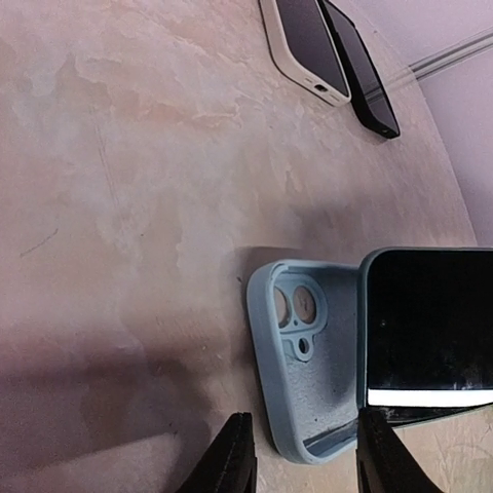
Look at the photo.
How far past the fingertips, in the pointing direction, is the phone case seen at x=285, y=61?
around 160 millimetres

